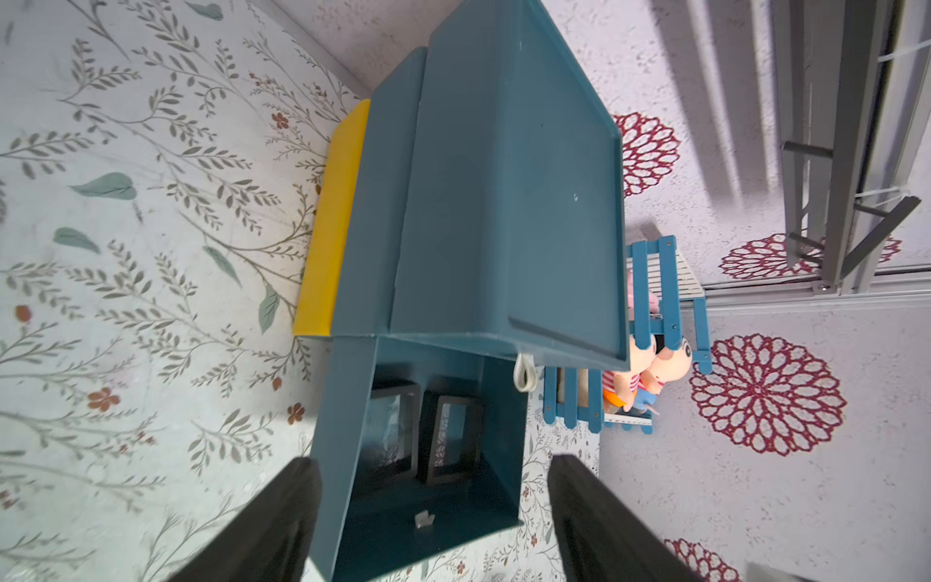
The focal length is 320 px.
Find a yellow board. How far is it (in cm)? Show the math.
Pixel: (337, 192)
Edges: (311, 335), (349, 114)
Apparent size = sqrt((349 - 311)^2 + (335 - 114)^2) = 224 px
Real size ≈ 19.3 cm
Depth = focal length * real size / apparent size = 320 * 19.3 / 224 = 27.6 cm
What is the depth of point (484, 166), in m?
0.17
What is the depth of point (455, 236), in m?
0.17
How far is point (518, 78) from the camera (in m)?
0.18
